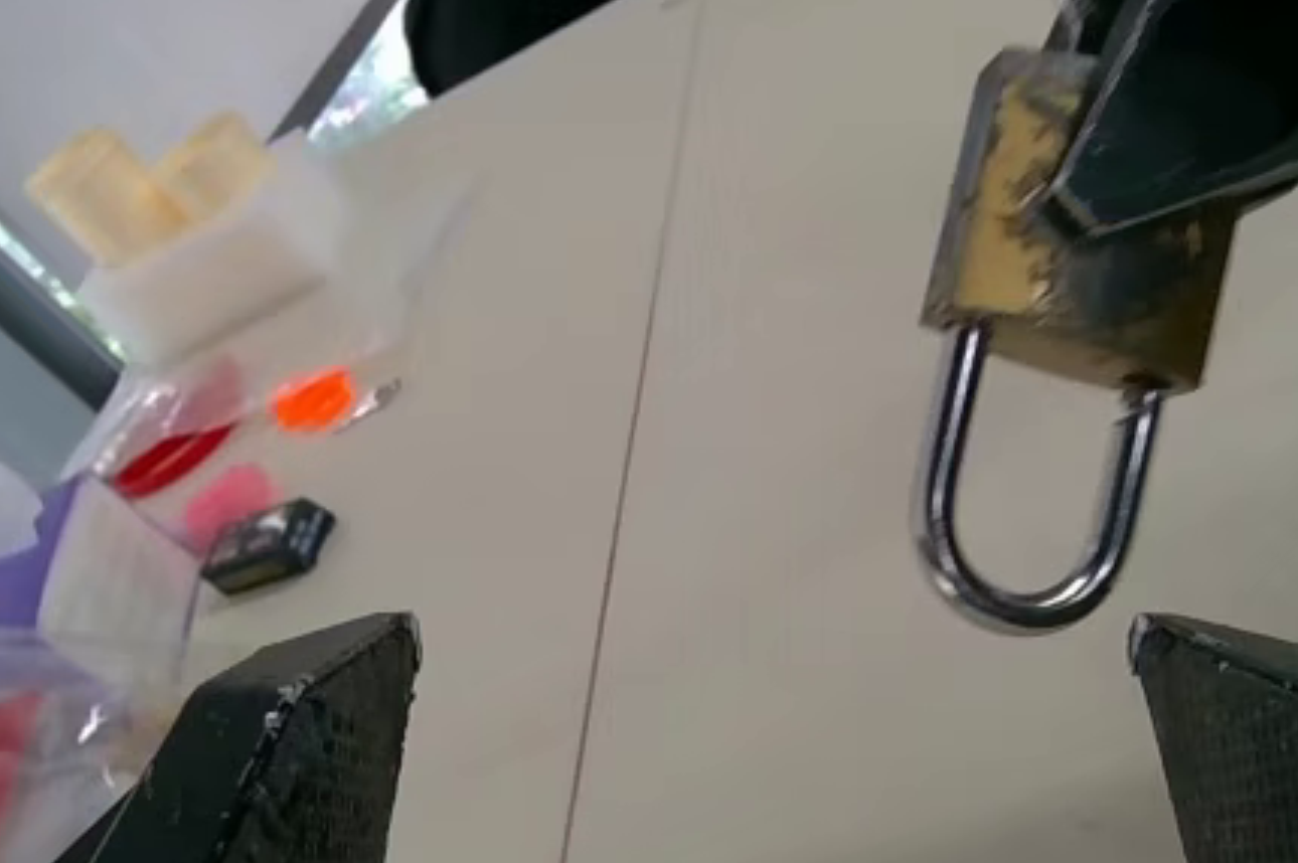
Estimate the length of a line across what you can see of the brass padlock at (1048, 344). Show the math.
True size: about 2.3 cm
Edges: (922, 314), (1201, 380)
Size in pixels = sqrt((1201 - 922)^2 + (380 - 314)^2) = 287 px
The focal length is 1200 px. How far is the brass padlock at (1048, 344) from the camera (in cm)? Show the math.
Depth = focal length * true size / size in pixels = 1200 * 2.3 / 287 = 9.6 cm
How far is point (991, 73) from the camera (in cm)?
10.0
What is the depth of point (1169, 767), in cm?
9.7
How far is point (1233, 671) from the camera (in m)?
0.09
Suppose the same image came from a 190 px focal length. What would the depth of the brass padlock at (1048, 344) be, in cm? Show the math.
Depth = focal length * true size / size in pixels = 190 * 2.3 / 287 = 1.5 cm
